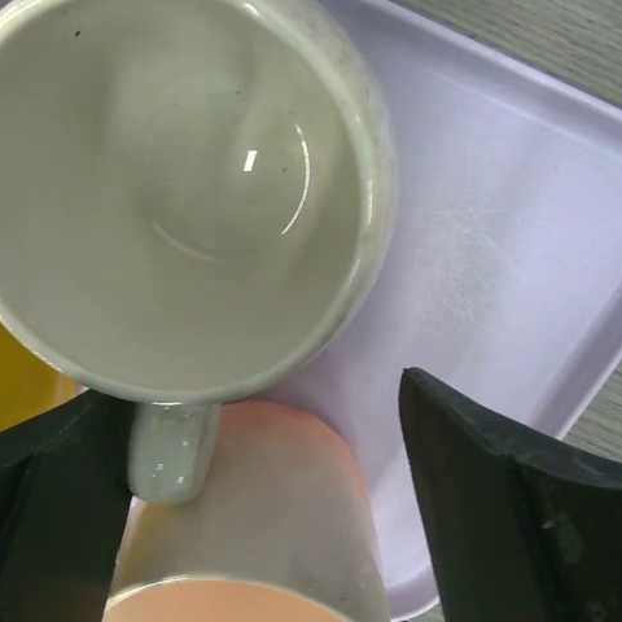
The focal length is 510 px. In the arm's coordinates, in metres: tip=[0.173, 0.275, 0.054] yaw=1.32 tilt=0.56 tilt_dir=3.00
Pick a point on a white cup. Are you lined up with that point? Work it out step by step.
White cup: at (275, 544)
Where the gripper would land: (282, 332)
Offset right in the image ~ 0.004 m
Offset up in the image ~ -0.025 m
Image right, in the arm's axes = (cos(yaw), sin(yaw)) = (cos(1.32), sin(1.32)) = (0.248, 0.969)
Image up, in the arm's axes = (-sin(yaw), cos(yaw)) = (-0.969, 0.248)
Move = offset right * image right + offset up * image up = 0.004 * (0.248, 0.969) + (-0.025) * (-0.969, 0.248) = (0.025, -0.002) m
Goal = tip + move = (0.173, 0.275) + (0.025, -0.002) = (0.198, 0.273) m
Distance to move = sqrt(0.025**2 + (-0.002)**2) = 0.025 m
Lined up (within 0.02 m)? 0.025 >= 0.02, so no
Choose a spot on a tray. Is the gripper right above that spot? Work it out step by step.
Tray: at (548, 233)
Where the gripper would land: (282, 332)
Offset right in the image ~ 0.090 m
Offset up in the image ~ 0.036 m
Image right, in the arm's axes = (cos(yaw), sin(yaw)) = (cos(1.32), sin(1.32)) = (0.248, 0.969)
Image up, in the arm's axes = (-sin(yaw), cos(yaw)) = (-0.969, 0.248)
Move = offset right * image right + offset up * image up = 0.090 * (0.248, 0.969) + 0.036 * (-0.969, 0.248) = (-0.013, 0.096) m
Goal = tip + move = (0.173, 0.275) + (-0.013, 0.096) = (0.160, 0.371) m
Distance to move = sqrt((-0.013)**2 + 0.096**2) = 0.097 m
Lined up (within 0.02 m)? 0.097 >= 0.02, so no
